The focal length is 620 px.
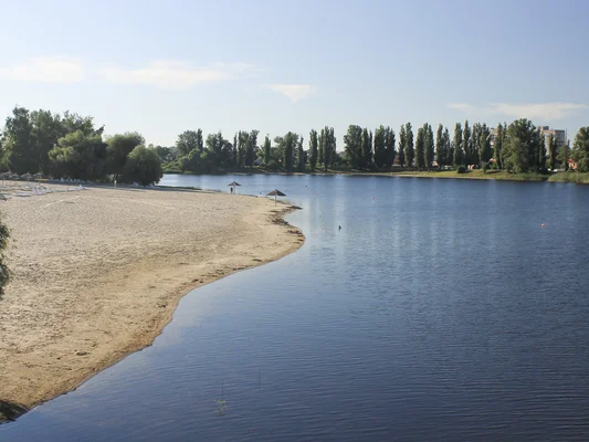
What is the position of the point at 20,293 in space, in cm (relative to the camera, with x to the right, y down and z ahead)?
(-1053, 278, 2406)

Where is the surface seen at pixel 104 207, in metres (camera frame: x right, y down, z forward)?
(-18.28, -1.33, 60.07)

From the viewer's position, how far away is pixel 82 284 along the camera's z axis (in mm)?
26830

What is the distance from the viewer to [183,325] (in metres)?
23.5

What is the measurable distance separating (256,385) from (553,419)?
26.0ft

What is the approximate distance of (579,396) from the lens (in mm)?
17242

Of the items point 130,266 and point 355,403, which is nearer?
point 355,403

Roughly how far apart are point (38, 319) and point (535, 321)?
740 inches

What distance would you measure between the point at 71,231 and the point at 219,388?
27494 mm

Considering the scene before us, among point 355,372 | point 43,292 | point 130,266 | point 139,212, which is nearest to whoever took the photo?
point 355,372

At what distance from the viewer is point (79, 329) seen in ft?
68.9

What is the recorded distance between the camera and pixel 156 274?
3078cm

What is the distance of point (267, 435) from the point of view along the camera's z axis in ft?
48.4

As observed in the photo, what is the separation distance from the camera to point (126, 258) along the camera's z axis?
1335 inches

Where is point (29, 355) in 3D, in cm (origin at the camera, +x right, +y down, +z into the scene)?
(-771, 391, 1820)

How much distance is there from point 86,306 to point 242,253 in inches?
649

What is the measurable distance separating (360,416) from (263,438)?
2.71 metres

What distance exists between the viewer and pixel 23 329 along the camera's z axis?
20.1 meters

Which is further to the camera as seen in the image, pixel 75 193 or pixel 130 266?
pixel 75 193

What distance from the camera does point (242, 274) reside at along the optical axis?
1323 inches

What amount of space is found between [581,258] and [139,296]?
2991cm

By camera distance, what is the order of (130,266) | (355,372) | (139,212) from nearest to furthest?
(355,372)
(130,266)
(139,212)

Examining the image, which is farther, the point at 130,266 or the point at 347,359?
the point at 130,266
